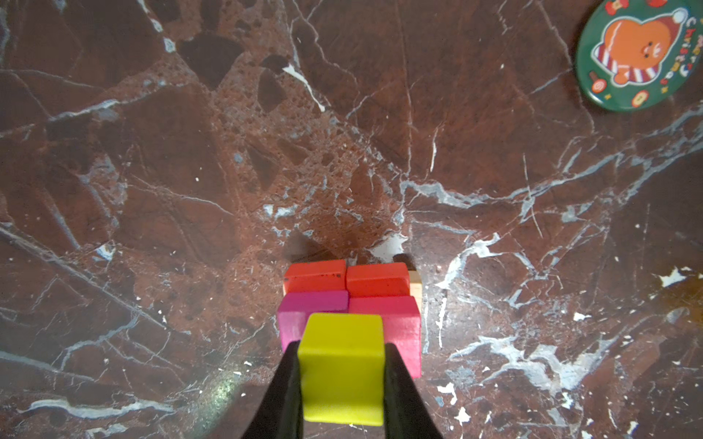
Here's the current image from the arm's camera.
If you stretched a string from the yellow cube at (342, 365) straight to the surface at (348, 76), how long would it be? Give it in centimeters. 11.8 cm
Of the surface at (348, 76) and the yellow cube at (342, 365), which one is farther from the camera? the surface at (348, 76)
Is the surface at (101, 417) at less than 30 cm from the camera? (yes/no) yes
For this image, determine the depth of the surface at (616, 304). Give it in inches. 5.6 in
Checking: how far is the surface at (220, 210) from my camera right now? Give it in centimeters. 14.2 cm
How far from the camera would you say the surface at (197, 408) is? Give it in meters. 0.178 m
